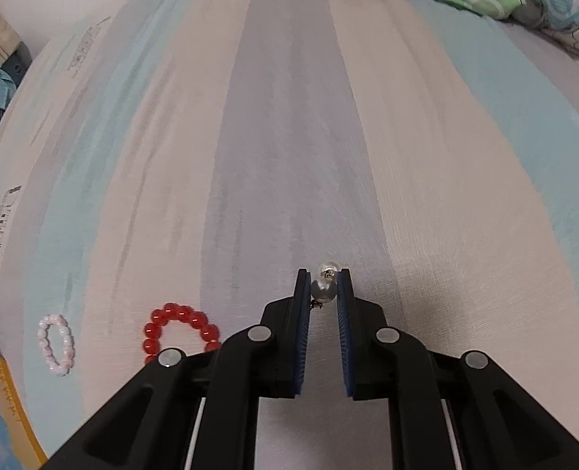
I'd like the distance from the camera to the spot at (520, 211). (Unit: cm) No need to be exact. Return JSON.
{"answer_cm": 18}
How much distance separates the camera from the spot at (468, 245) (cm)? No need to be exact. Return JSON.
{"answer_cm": 19}
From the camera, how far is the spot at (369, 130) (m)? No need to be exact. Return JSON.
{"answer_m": 0.25}
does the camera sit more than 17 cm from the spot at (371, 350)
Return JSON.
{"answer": false}
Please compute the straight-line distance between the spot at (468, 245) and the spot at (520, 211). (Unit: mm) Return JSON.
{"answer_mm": 63}
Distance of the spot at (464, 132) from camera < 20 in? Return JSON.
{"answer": true}
